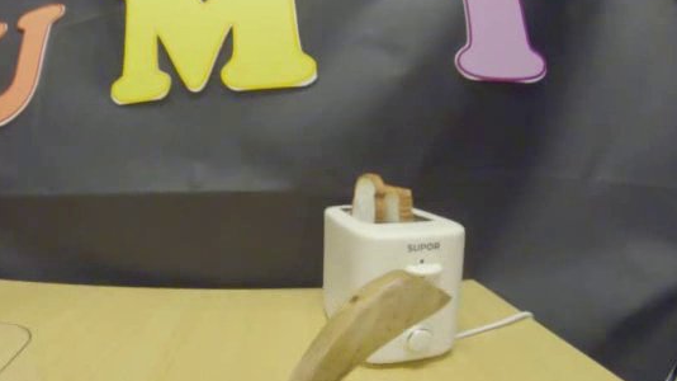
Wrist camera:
how far behind the toaster @ (367, 250), depth-wise, is the surface at (402, 120)? Answer in a sentence.
=> Subtracting the depth of the toaster @ (367, 250) from that of the surface at (402, 120) gives 20.6 cm.
Verify: the wooden table @ (161, 349) has smaller depth from the camera than the surface at (51, 306). Write 1 for yes and 0 for no.
=> 1
Let me know the depth of the surface at (563, 272). Answer in a sentence.
=> The range from the camera to the surface at (563, 272) is 62.7 cm.
From where this photo was taken, how far away is the surface at (585, 241)? Answer in a sentence.
=> From the viewpoint of this photo, the surface at (585, 241) is 61.9 cm away.
Along the viewing direction, how far away is the surface at (124, 97)? Answer in a sentence.
=> Measured from the camera, the surface at (124, 97) is 62.9 cm away.
Give me the depth of the surface at (29, 19). Answer in a sentence.
=> The surface at (29, 19) appears at a camera distance of 64.7 cm.
Quick one: depth of the surface at (539, 140)? Answer in a sentence.
=> The surface at (539, 140) has a depth from the camera of 60.7 cm.
How far do you reckon the surface at (539, 140) is from the surface at (563, 272)? Answer in a sentence.
=> The surface at (563, 272) lies at a distance from the surface at (539, 140) of about 24.5 cm.
